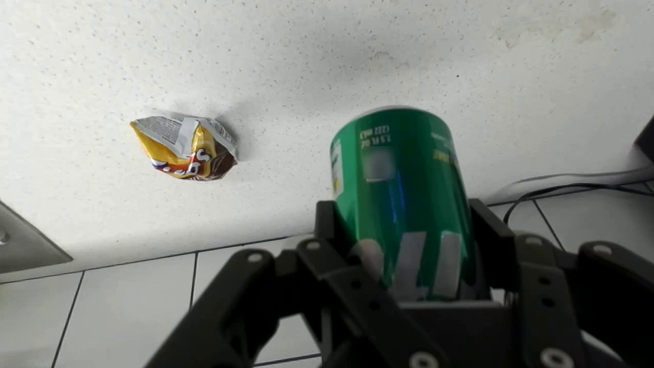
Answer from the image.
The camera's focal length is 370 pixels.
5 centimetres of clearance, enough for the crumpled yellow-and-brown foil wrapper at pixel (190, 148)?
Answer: No.
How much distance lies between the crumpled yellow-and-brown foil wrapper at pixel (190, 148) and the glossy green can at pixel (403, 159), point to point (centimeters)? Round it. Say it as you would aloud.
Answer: Thirty-one centimetres.
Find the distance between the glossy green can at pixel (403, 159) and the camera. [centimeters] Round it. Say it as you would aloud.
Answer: Fourteen centimetres.
